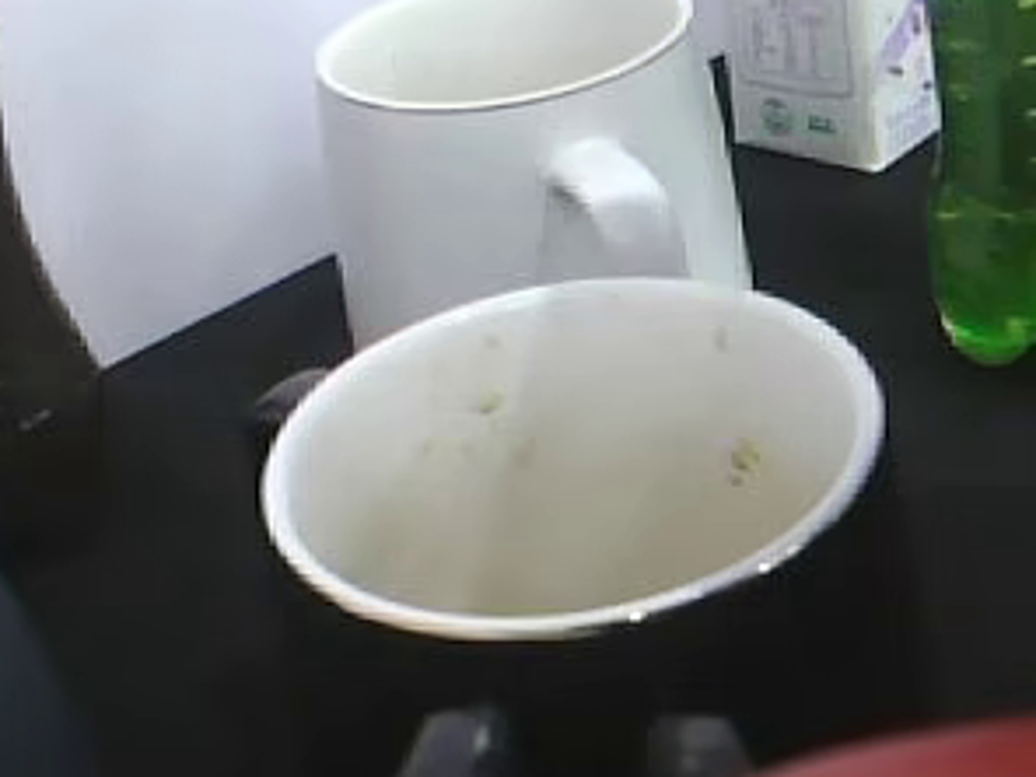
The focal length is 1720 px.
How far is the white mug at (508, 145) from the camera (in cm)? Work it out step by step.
Actual span ~ 7.8 cm
Opposite edges: (330, 173), (714, 114)
Span in the image = sqrt((714 - 330)**2 + (173 - 114)**2) = 389 px
Depth = focal length * actual span / span in the image = 1720 * 7.8 / 389 = 34.5 cm
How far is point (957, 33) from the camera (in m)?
0.330
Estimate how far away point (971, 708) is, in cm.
27.7
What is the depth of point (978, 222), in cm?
35.1
